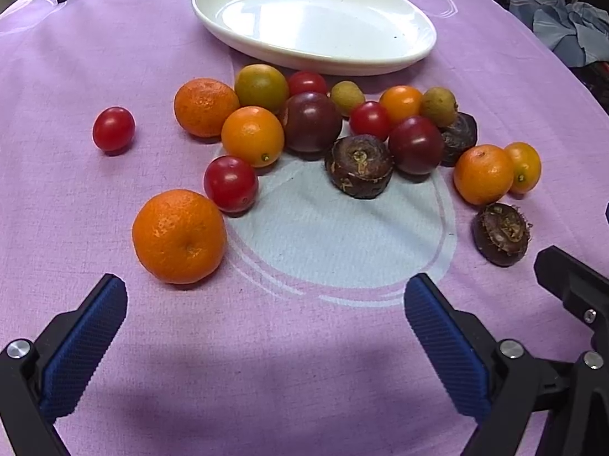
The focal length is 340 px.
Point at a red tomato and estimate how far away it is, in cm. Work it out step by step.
Position in the image: (231, 180)
Opposite edges: (210, 163), (252, 203)
Span in pixels = sqrt((252 - 210)^2 + (203 - 163)^2) = 58 px
Physical span ≈ 3.1 cm
Depth = focal length * physical span / span in pixels = 340 * 3.1 / 58 = 18.2 cm
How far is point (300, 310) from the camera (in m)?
0.157
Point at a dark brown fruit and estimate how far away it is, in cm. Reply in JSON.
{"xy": [501, 232], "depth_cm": 16.4}
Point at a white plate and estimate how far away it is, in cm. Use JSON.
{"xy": [295, 17], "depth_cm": 34.0}
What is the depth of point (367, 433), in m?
0.118
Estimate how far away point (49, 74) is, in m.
0.277
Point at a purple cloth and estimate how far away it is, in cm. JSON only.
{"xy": [274, 396], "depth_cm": 13.1}
